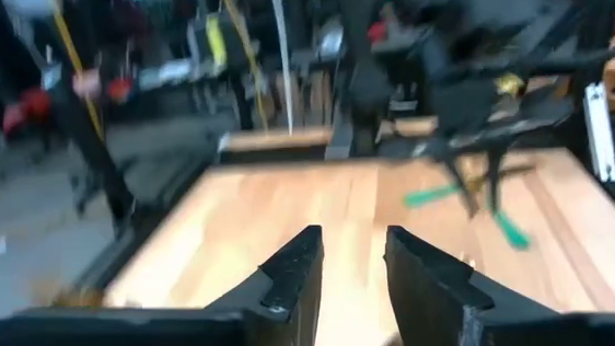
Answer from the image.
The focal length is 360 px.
| the point at (528, 21) camera depth | 0.33 m. |
| the point at (186, 71) → the point at (204, 6) length | 1.23 m. |
| the point at (204, 6) vs the point at (457, 168) closest | The point at (457, 168). |
| the point at (569, 143) camera range | 0.60 m. |
| far object the point at (186, 71) vs the point at (177, 140) | The point at (177, 140). |
